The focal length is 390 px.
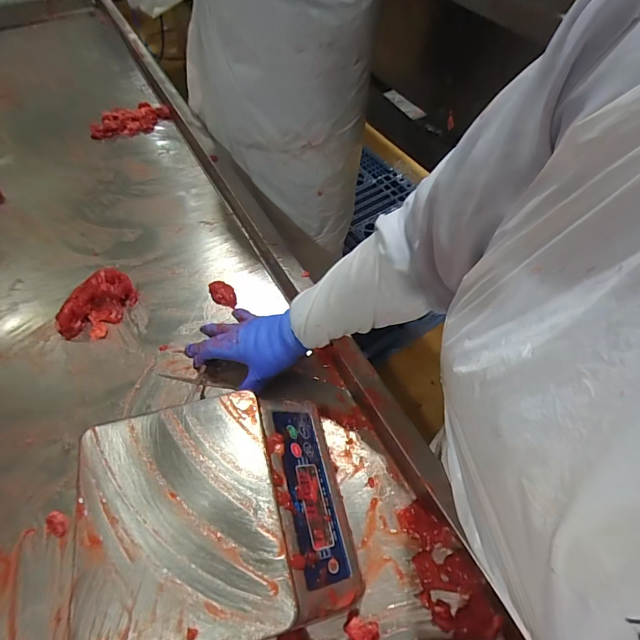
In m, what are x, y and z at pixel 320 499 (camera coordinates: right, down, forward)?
(0.000, 0.205, 0.444)

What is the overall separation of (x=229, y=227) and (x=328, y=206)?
0.28 metres

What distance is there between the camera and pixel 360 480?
50.4 cm

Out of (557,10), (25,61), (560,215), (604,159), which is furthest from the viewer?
(25,61)

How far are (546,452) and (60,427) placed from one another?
0.60 m

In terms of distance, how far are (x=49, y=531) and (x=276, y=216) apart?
2.286 feet

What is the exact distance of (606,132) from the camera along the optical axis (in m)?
0.18

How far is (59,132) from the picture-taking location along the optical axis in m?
0.91

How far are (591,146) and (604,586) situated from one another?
20.0 centimetres

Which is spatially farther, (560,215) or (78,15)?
(78,15)

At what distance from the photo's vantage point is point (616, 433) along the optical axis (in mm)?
167

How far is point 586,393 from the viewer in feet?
0.59

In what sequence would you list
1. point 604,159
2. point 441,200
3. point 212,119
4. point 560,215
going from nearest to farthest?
point 604,159 → point 560,215 → point 441,200 → point 212,119

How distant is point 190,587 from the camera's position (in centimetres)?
34.1

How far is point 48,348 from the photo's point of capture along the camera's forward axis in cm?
60.9

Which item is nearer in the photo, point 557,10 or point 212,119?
point 557,10

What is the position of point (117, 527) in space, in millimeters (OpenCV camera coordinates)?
(-191, 196, 367)

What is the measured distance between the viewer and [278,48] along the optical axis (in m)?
0.64

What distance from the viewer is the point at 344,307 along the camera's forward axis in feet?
1.50

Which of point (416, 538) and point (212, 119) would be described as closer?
point (416, 538)

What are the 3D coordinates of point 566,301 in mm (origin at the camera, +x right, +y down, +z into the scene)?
(130, -10, 205)

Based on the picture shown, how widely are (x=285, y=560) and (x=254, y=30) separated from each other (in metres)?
0.74

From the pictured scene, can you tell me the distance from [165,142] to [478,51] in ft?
2.73
